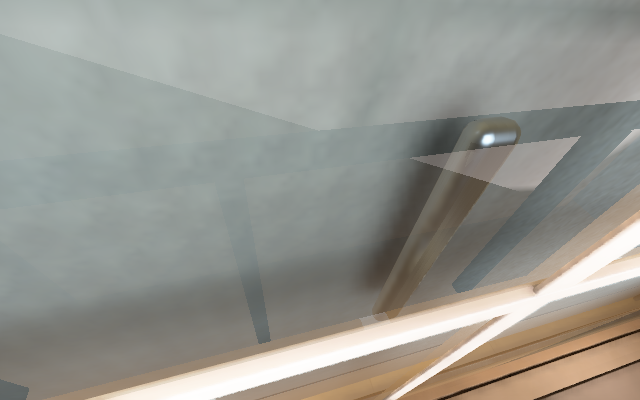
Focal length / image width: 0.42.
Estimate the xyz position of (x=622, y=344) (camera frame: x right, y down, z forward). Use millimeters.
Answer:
(1381, 660, 1318)

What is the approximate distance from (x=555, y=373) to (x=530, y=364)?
13.2 centimetres

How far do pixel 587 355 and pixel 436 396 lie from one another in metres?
0.763

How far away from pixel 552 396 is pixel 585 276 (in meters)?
1.329

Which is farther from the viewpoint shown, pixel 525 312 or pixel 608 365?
pixel 608 365

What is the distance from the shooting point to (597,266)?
29.1 cm

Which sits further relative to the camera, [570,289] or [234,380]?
[570,289]

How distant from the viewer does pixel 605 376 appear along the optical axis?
4.129ft

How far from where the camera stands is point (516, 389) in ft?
3.822

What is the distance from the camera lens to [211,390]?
24.1 cm

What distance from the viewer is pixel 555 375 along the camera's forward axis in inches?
47.65

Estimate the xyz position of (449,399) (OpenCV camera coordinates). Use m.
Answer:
(0.505, 0.778, 1.125)

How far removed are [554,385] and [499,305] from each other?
133.8 cm

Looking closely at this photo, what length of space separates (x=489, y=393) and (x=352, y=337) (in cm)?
126.2

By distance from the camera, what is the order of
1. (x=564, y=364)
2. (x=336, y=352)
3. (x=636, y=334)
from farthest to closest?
(x=636, y=334) > (x=564, y=364) > (x=336, y=352)

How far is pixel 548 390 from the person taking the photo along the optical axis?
1171 millimetres

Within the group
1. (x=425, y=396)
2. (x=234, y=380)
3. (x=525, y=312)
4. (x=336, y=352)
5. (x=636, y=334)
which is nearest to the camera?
(x=234, y=380)

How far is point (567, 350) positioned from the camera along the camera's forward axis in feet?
4.080

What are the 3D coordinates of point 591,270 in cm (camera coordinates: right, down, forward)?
(27.9, 7.2, 29.7)

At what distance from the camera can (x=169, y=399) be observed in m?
0.232

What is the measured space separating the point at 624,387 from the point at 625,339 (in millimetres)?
216

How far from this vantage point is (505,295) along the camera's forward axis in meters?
0.313

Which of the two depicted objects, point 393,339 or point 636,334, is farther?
point 636,334
